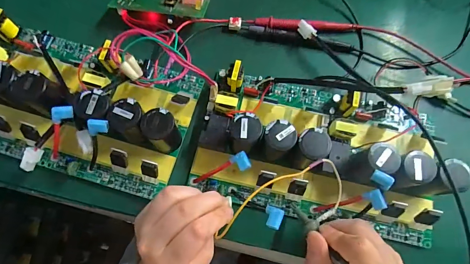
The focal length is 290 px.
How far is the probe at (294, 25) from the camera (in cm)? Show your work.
Edges: (245, 21), (355, 29)
Real size ≈ 12.9 cm
Size in pixels = √((355 - 245)² + (29 - 21)²) = 110 px
Depth = focal length × real size / size in pixels = 290 × 12.9 / 110 = 34.0 cm
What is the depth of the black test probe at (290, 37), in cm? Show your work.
Edges: (241, 30), (356, 49)
Real size ≈ 13.4 cm
Size in pixels = √((356 - 241)² + (49 - 30)²) = 117 px
Depth = focal length × real size / size in pixels = 290 × 13.4 / 117 = 33.2 cm
